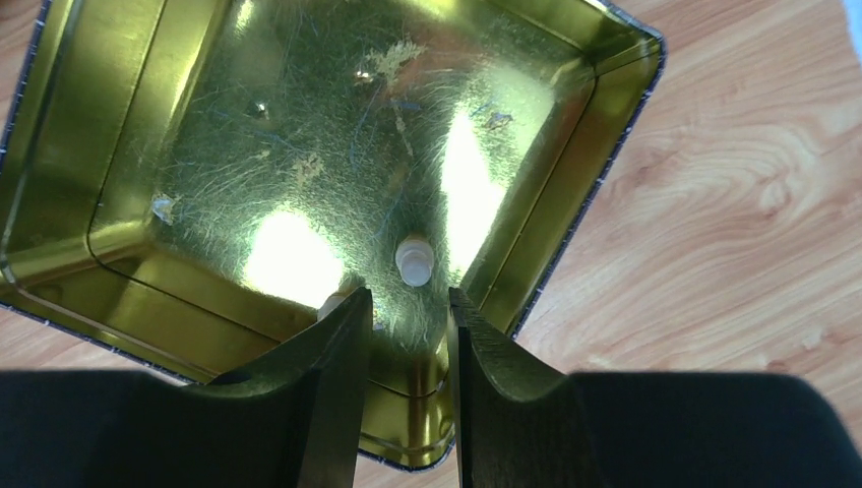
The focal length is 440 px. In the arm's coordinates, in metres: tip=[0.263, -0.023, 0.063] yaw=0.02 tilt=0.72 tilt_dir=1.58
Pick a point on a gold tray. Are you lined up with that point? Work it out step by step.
Gold tray: at (249, 137)
Going straight down, the gripper lands at: (411, 277)
Error right in the image: about -0.067 m
Error up in the image: about 0.057 m
Image right, in the arm's axes = (cos(yaw), sin(yaw)) = (cos(0.02), sin(0.02)) = (1.000, 0.020)
Image up, in the arm's axes = (-sin(yaw), cos(yaw)) = (-0.020, 1.000)
Move = error right * image right + error up * image up = -0.067 * (1.000, 0.020) + 0.057 * (-0.020, 1.000) = (-0.068, 0.056) m
Target = tip + move = (0.263, -0.023) + (-0.068, 0.056) = (0.195, 0.033) m
Distance to move = sqrt((-0.068)^2 + 0.056^2) = 0.088 m
Lined up (within 0.02 m)? 0.088 >= 0.02, so no
